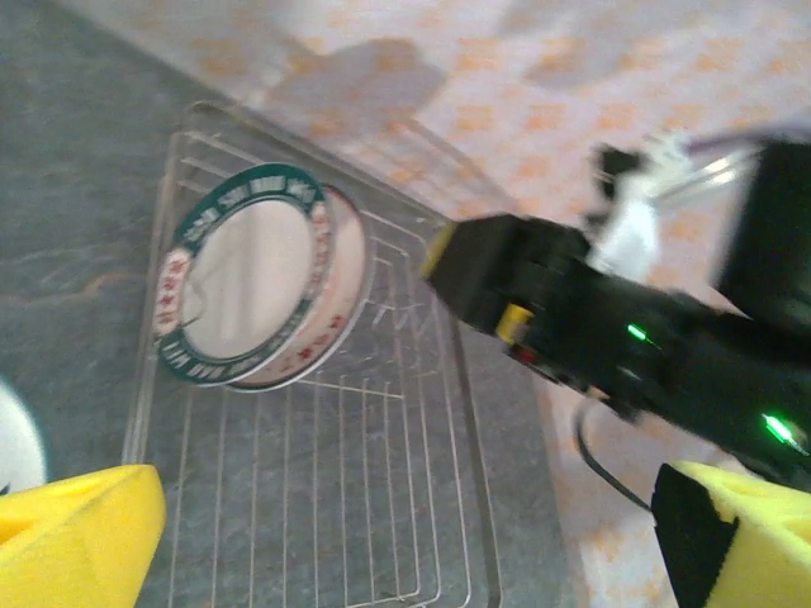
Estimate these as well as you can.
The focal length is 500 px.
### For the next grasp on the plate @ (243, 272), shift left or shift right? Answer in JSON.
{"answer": "left"}

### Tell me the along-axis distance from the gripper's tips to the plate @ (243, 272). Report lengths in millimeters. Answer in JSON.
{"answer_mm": 289}

